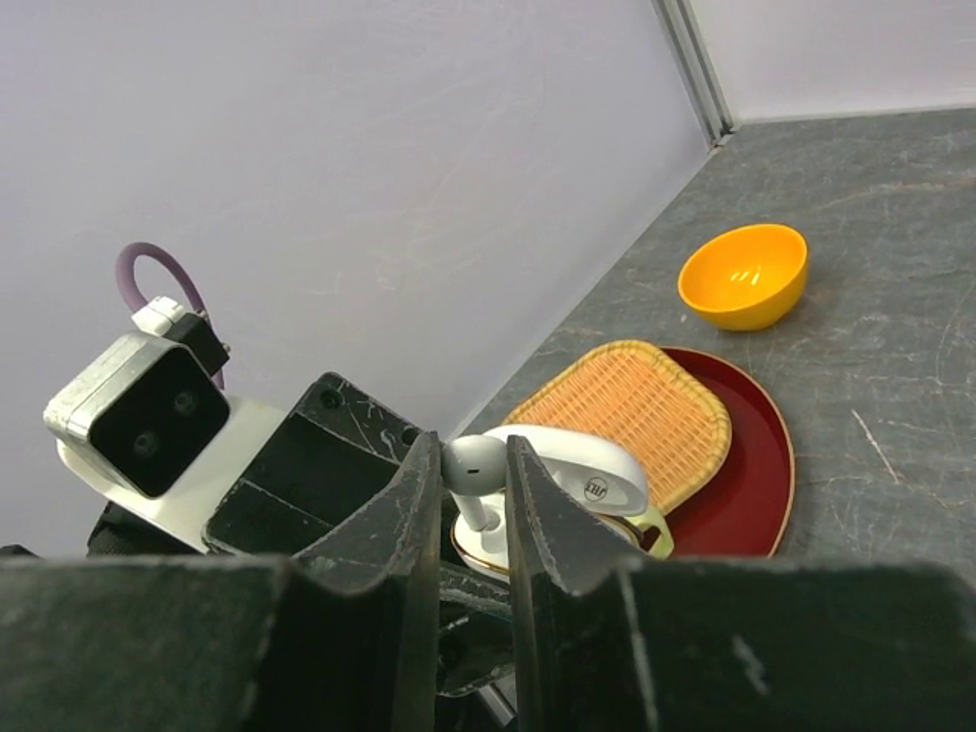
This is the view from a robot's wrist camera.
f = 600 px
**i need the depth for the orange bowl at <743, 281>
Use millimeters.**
Approximately 561 mm.

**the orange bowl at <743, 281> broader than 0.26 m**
no

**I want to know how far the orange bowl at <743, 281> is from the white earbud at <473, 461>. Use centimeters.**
Approximately 49.4 cm.

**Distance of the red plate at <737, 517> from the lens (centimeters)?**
I'd say 43.7 cm.

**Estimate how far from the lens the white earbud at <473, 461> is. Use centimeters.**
Somewhere near 14.7 cm.

